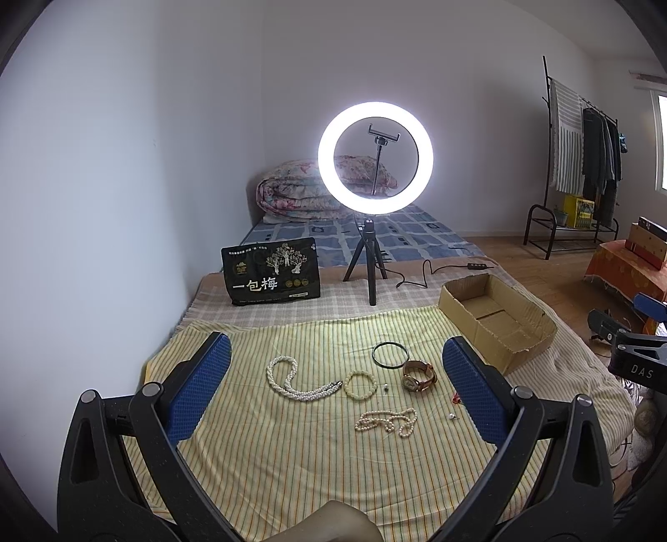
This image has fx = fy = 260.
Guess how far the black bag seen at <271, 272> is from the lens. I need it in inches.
That's 24.1 inches.
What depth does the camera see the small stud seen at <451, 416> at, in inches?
Depth: 12.2 inches.
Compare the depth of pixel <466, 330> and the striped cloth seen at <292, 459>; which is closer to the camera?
The striped cloth seen at <292, 459> is nearer.
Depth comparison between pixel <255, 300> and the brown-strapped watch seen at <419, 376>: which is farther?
Pixel <255, 300> is farther.
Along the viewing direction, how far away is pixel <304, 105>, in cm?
Close to 150.0 centimetres.
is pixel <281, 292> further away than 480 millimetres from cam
Yes
